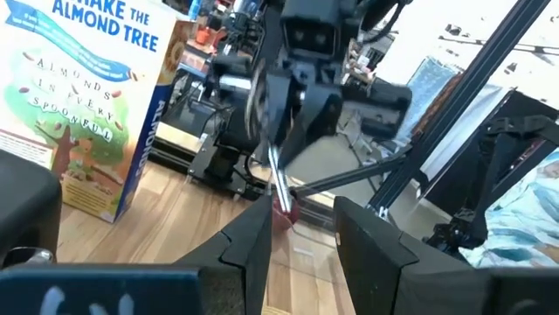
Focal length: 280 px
The depth of the spot at <488, 56> is 507mm.
The depth of the spot at <506, 75> is 3624mm.
The depth of the spot at <537, 69> is 3330mm.
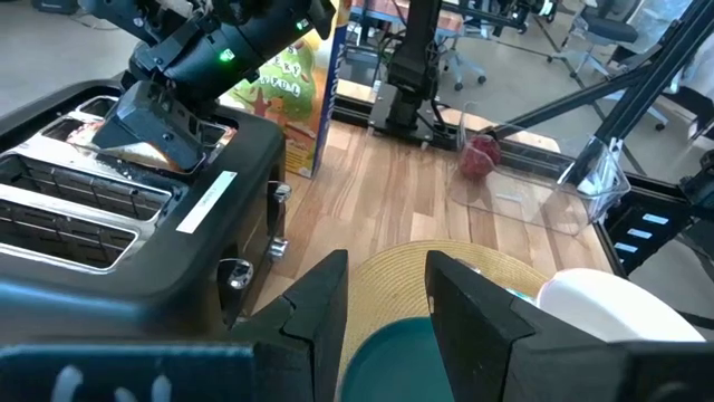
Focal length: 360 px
The depth of the spot at <329, 342> is 71mm.
The depth of the spot at <650, 171> is 2708mm.
The depth of the spot at <47, 222> is 262mm.
